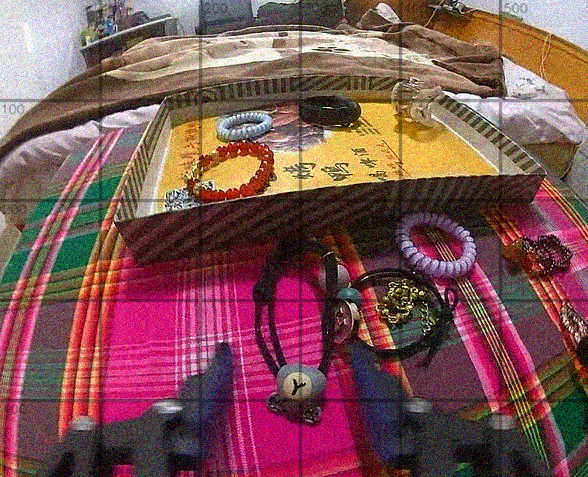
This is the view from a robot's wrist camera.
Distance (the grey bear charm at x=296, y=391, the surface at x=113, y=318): 4.2 in
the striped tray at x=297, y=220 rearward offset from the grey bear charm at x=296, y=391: 2.6 in
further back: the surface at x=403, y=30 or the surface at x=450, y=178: the surface at x=403, y=30
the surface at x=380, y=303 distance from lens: 5.5 in
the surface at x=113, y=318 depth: 5.3 in
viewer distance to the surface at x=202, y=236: 6.2 in
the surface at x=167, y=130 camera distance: 11.1 in
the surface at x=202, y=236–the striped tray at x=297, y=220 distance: 2.1 in
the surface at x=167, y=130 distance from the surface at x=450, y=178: 10.7 in
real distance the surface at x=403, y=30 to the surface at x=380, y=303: 71.6 in
